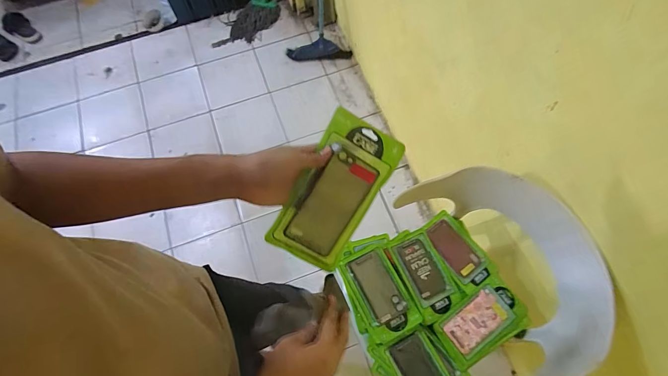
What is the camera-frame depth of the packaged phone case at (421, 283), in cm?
87.8
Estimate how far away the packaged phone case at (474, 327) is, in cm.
83.8
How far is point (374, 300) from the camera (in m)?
0.846
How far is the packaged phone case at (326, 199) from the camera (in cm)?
48.2
